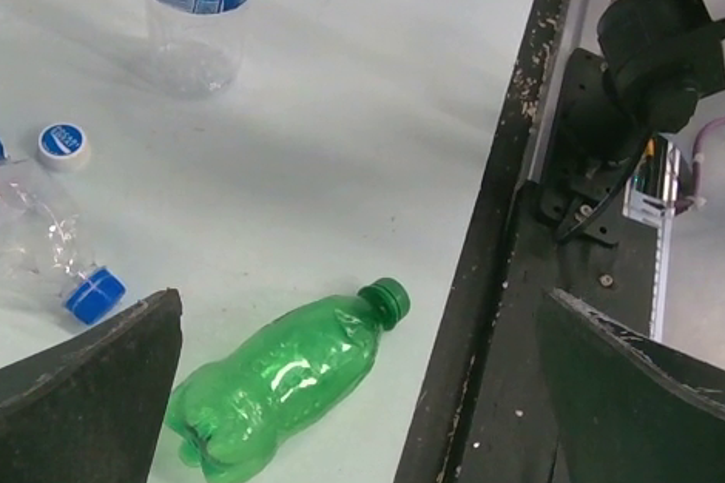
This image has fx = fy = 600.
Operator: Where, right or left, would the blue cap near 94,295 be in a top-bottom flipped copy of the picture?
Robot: left
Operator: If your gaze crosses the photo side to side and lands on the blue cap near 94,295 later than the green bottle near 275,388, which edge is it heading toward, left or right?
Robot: left
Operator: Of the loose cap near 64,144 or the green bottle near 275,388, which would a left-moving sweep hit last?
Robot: the loose cap
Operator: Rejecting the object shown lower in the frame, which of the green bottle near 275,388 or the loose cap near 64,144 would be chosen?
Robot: the loose cap
